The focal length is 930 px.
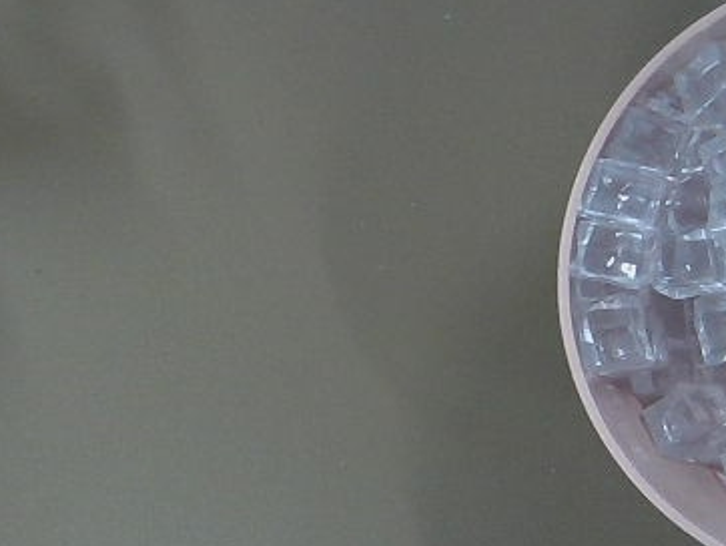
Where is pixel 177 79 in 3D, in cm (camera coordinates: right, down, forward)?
(-8.2, -8.6, 40.9)

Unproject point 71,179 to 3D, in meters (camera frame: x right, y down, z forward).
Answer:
(-0.132, -0.042, 0.415)

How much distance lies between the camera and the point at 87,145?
0.413 metres

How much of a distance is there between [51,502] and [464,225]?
22.6cm

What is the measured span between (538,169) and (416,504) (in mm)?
154

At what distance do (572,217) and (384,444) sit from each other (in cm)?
15.2

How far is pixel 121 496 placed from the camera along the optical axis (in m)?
0.420

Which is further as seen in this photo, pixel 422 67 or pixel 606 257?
pixel 422 67

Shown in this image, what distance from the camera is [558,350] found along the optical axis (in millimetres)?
402

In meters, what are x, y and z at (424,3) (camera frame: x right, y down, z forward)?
(0.026, -0.115, 0.399)

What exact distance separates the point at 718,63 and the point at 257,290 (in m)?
0.205

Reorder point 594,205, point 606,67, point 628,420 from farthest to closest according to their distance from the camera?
1. point 606,67
2. point 628,420
3. point 594,205

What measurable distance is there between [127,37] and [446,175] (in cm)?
15.4

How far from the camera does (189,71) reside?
408 millimetres

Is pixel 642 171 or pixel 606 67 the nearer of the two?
pixel 642 171

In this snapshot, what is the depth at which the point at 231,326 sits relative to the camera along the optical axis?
0.412 metres

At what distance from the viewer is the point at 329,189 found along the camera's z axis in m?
0.406

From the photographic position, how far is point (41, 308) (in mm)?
418

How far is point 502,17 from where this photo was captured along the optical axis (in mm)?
397

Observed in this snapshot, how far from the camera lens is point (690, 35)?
30.1cm

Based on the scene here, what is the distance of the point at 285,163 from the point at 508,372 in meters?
0.132

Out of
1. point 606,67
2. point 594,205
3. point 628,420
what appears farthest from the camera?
point 606,67
